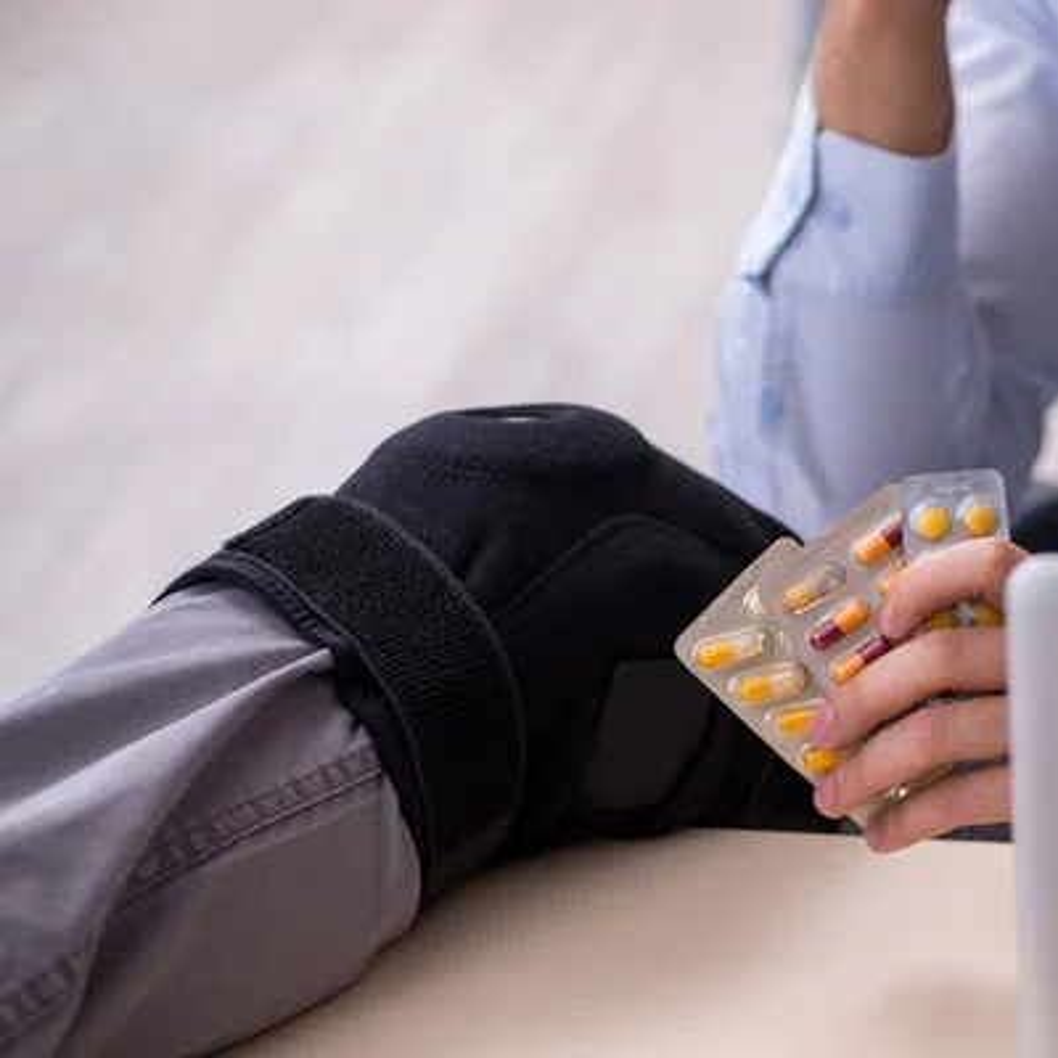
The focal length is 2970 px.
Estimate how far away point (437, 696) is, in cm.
92.8
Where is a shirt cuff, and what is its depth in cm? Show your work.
Pixel: (855, 218)
Edges: (765, 207), (956, 228)
Span in the image = sqrt((956 - 765)^2 + (228 - 207)^2) = 192 px
Real span ≈ 8.0 cm
Depth = focal length * real span / span in the image = 2970 * 8.0 / 192 = 123.8 cm
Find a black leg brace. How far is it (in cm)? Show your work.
Pixel: (527, 630)
Edges: (316, 498), (829, 826)
Span in the image = sqrt((829 - 316)^2 + (826 - 498)^2) = 609 px
Real span ≈ 20.0 cm
Depth = focal length * real span / span in the image = 2970 * 20.0 / 609 = 97.5 cm
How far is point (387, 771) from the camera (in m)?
0.920
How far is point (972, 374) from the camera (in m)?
1.288
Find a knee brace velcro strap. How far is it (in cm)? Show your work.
Pixel: (400, 667)
Edges: (294, 503), (506, 831)
Span in the image = sqrt((506 - 294)^2 + (831 - 503)^2) = 391 px
Real span ≈ 12.3 cm
Depth = focal length * real span / span in the image = 2970 * 12.3 / 391 = 93.4 cm
